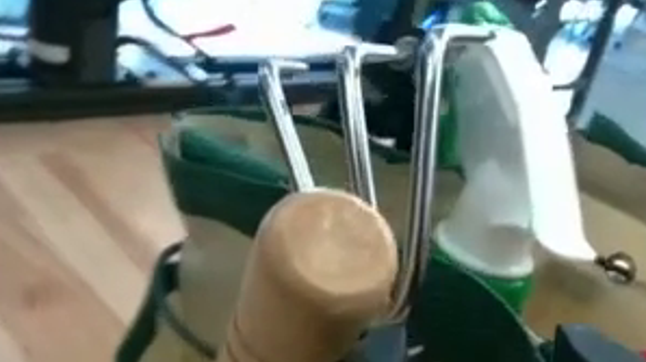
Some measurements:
### Estimate depth: pixel (27, 161). (Unit: cm) Number only.
43.8

### Estimate depth: pixel (81, 150). (Unit: cm) Number only.
46.3

### Estimate depth: pixel (608, 20). (Unit: cm) Number only.
368.3

### Estimate depth: pixel (315, 356). (Unit: cm) Number only.
9.0

### Estimate depth: pixel (469, 157). (Unit: cm) Number only.
17.8

### Estimate depth: pixel (584, 306). (Unit: cm) Number only.
18.0

